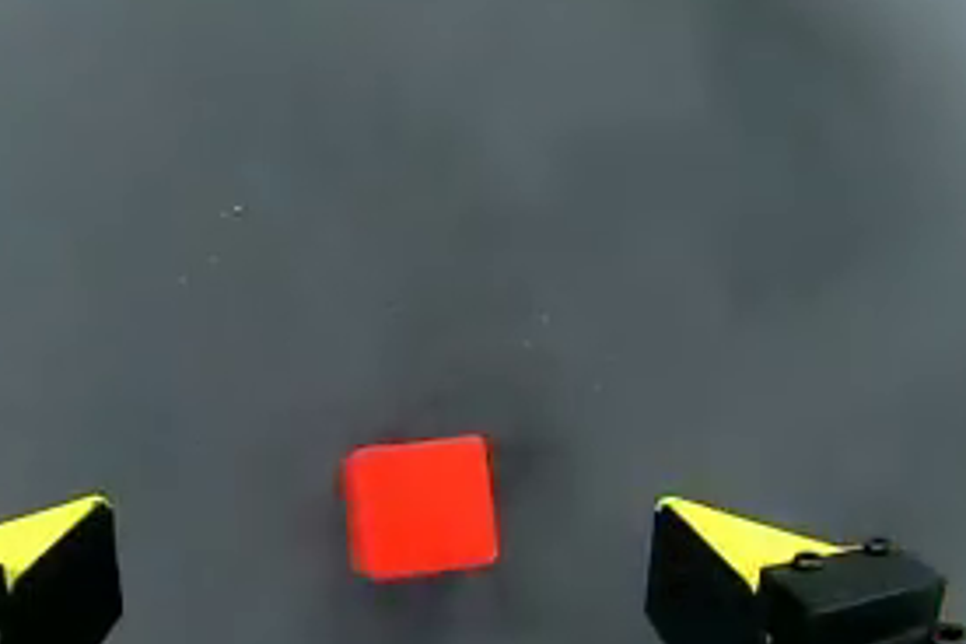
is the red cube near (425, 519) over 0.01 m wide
yes
